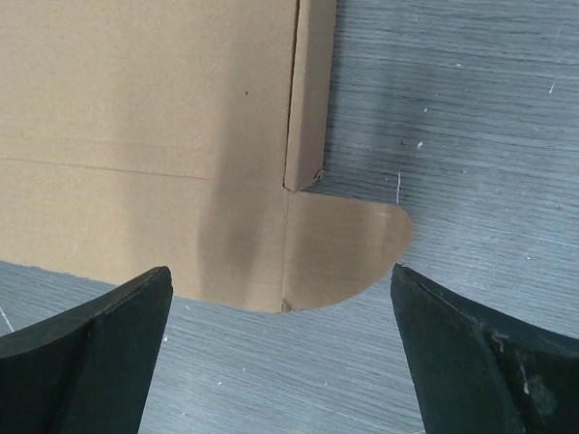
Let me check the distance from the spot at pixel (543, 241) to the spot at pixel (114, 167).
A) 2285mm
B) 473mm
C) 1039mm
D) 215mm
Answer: D
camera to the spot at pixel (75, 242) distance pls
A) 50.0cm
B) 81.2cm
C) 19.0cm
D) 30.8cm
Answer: C
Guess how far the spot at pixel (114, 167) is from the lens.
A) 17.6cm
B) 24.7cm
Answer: A
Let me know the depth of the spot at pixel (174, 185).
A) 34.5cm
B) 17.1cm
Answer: B
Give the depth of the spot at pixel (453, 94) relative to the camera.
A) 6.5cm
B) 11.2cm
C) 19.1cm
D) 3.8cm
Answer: C
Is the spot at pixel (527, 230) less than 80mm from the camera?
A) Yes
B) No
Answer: B
